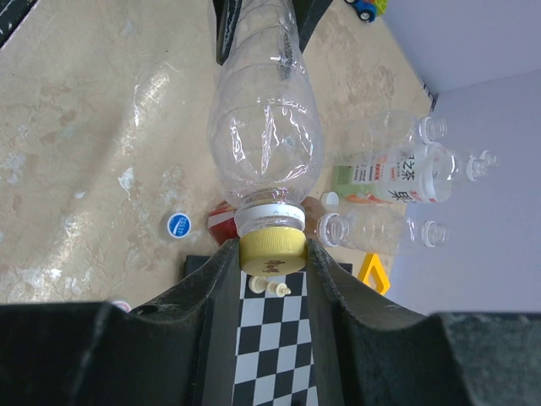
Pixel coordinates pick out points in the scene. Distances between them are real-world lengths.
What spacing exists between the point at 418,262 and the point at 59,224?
65.6 cm

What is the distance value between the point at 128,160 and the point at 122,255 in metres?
0.100

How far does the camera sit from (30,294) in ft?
0.966

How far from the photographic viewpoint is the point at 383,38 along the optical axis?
684 mm

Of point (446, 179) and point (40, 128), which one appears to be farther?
point (446, 179)

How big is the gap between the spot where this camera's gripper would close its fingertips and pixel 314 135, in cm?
5.7

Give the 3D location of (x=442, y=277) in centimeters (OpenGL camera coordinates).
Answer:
(33.2, -14.0, -66.4)

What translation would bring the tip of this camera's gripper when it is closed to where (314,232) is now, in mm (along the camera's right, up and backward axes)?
(36, -5, -161)

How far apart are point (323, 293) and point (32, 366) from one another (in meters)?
0.066

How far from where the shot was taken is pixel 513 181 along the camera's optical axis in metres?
0.659

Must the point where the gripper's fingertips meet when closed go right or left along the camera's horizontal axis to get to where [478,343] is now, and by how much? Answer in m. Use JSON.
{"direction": "right", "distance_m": 0.021}

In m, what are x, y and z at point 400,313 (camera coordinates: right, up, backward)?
(0.013, -0.011, -0.034)

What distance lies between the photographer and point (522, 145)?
678 millimetres

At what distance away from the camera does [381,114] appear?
42.9 centimetres

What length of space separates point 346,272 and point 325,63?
531 millimetres

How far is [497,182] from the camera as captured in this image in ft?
2.228

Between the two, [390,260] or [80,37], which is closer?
[80,37]

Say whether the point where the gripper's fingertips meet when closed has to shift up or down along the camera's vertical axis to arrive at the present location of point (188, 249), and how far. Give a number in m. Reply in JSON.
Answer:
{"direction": "down", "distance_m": 0.032}

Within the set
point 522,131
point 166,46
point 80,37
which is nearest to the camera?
point 80,37

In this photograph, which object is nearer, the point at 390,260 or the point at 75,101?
the point at 75,101

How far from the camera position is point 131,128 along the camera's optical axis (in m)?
0.352

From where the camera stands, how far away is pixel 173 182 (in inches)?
15.12

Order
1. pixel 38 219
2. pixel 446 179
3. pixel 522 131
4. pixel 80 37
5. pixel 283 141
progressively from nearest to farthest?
pixel 283 141
pixel 38 219
pixel 80 37
pixel 446 179
pixel 522 131

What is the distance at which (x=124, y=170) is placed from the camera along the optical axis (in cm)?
34.8

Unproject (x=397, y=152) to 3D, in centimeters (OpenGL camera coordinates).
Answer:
(15.4, 7.1, -42.4)

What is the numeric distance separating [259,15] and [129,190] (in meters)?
0.243

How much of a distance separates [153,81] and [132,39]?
4.6cm
